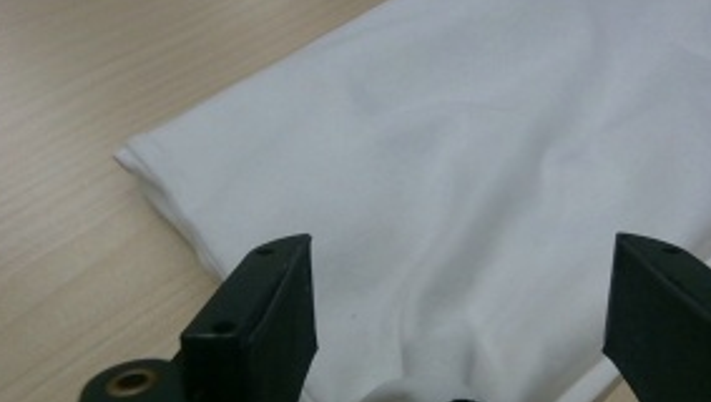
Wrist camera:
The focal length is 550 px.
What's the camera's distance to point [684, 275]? It's 7.6 centimetres away.
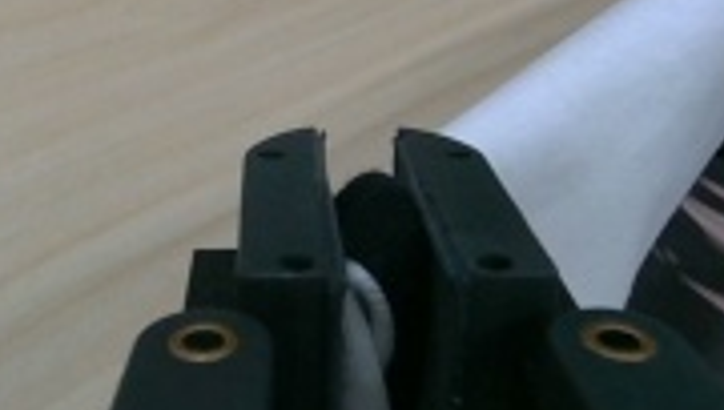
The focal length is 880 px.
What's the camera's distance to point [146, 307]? It's 18.1 centimetres away.
